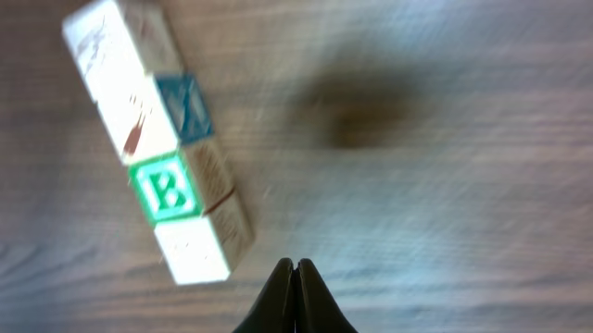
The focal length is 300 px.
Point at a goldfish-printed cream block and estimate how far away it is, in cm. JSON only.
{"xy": [118, 38], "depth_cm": 11.3}
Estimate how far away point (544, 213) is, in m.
0.121
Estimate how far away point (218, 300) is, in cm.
17.9
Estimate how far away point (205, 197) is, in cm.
12.9
